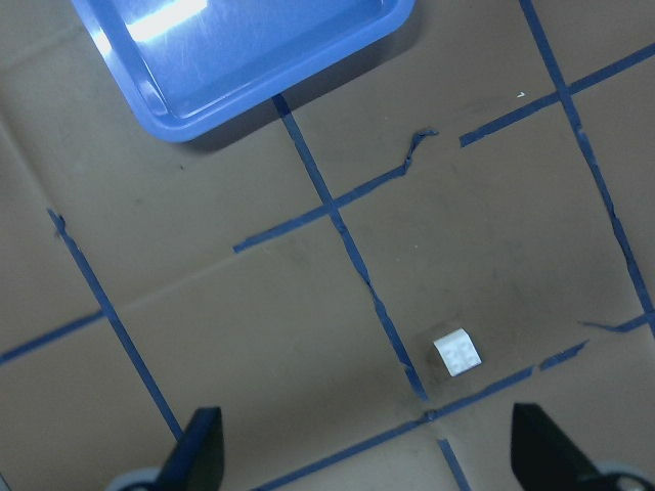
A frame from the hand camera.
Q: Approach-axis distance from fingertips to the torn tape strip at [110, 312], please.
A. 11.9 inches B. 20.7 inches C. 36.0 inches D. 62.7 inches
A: A
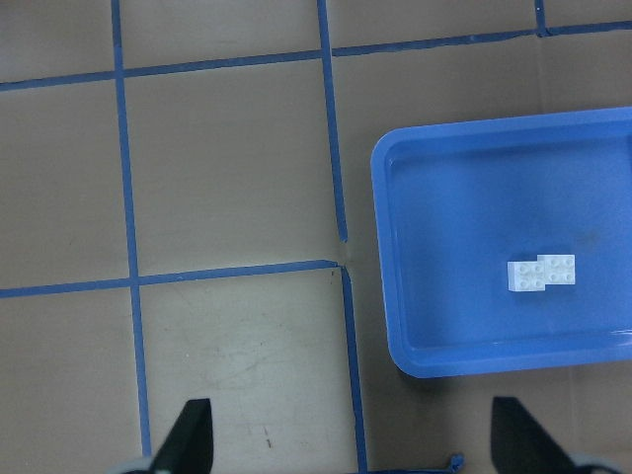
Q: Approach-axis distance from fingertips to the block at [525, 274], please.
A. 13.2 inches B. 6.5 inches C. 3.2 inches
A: A
